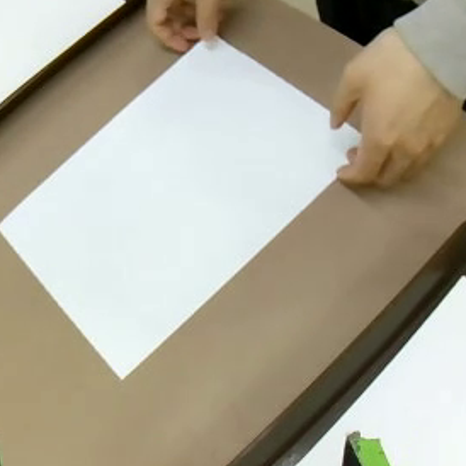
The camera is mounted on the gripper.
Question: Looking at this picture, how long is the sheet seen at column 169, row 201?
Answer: 294 mm

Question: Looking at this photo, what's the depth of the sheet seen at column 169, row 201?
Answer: 543 mm

